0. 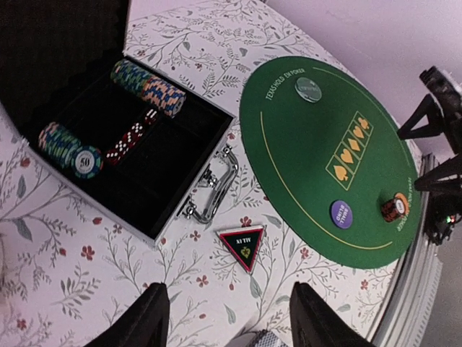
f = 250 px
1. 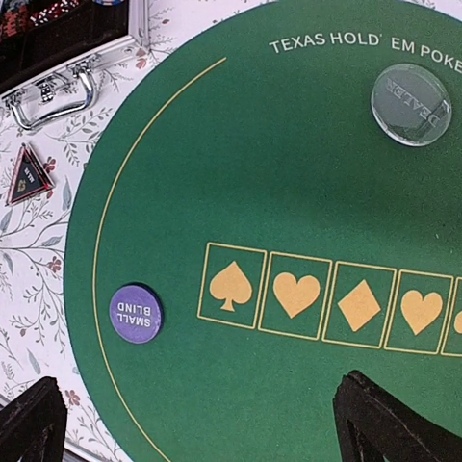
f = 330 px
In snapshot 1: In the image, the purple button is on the left.
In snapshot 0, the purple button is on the right.
